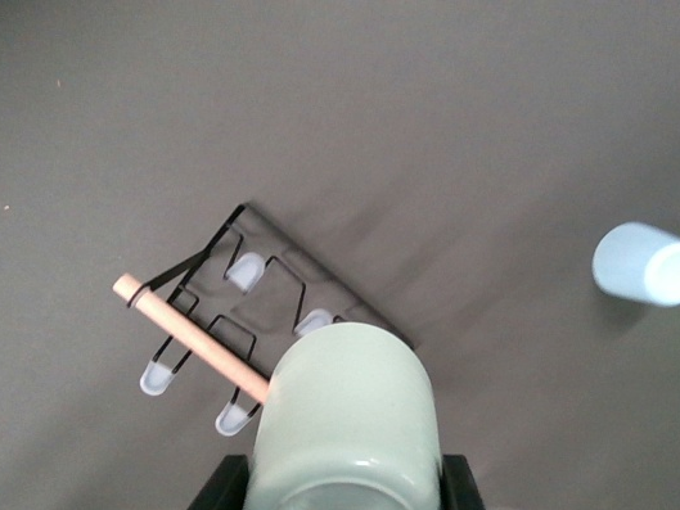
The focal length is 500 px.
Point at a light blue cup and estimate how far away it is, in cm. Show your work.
Location: (649, 266)
Endpoints: (638, 301), (662, 230)
Size in the image = √((662 - 638)² + (301 - 230)²) = 75 px
True size ≈ 6.7 cm
Depth = focal length · true size / size in the image = 500 · 6.7 / 75 = 44.7 cm
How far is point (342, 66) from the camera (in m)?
0.450
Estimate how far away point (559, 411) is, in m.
0.552
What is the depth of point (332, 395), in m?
0.145
